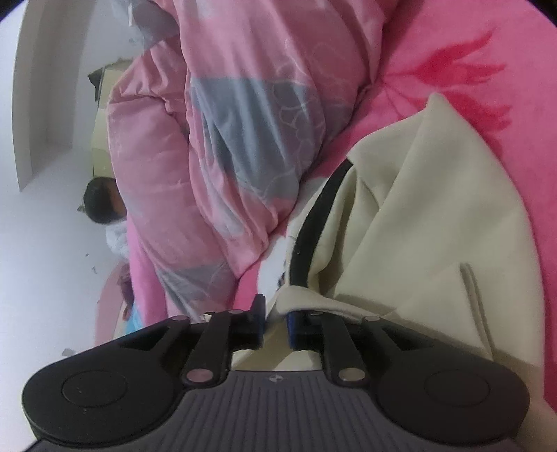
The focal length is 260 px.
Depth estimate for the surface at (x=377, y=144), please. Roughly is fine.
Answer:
Approx. 14 cm
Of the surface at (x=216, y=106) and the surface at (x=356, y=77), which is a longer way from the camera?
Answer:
The surface at (x=216, y=106)
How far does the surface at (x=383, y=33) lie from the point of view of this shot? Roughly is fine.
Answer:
Approx. 17 cm
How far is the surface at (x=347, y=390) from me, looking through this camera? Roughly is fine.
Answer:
Approx. 5 cm
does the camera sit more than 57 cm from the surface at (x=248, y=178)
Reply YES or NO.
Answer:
NO
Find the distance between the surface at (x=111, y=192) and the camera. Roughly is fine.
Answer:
Approx. 93 cm
